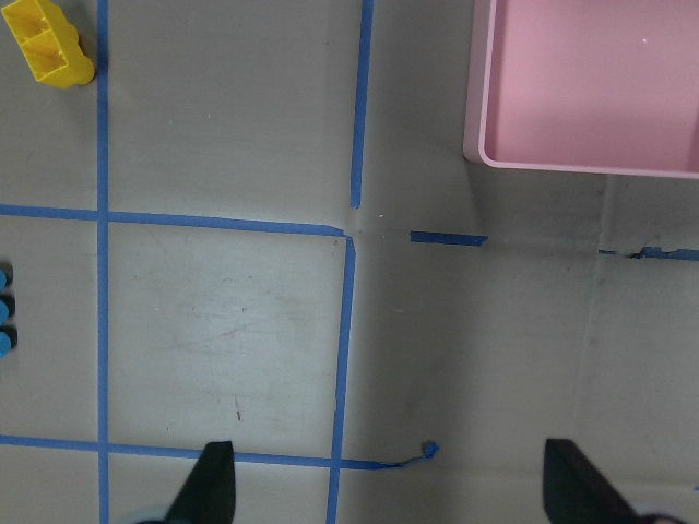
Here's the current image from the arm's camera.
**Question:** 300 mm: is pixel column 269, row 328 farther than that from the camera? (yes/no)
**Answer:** Yes.

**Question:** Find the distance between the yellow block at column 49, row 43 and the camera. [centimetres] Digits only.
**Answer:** 42.3

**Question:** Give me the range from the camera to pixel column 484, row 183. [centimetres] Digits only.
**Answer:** 47.8

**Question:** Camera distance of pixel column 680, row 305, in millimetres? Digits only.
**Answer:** 494

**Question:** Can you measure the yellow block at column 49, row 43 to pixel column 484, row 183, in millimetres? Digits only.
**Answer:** 398

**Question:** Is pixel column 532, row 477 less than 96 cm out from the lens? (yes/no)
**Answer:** Yes.

